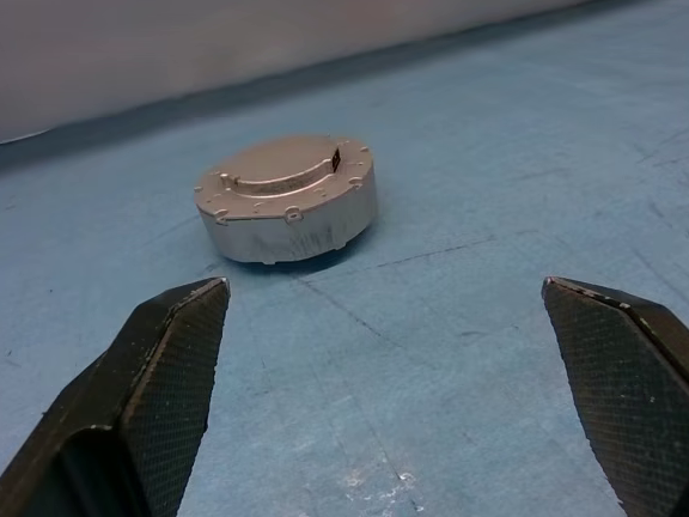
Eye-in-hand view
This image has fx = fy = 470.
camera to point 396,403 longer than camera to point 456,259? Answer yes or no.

no

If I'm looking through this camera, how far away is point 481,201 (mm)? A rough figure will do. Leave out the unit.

264

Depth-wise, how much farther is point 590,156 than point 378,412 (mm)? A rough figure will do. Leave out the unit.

121

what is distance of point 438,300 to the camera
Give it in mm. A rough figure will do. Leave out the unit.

203

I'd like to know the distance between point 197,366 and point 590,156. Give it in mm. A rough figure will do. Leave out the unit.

277

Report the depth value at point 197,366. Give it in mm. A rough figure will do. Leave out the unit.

87

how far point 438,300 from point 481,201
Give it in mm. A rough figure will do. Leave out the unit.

87

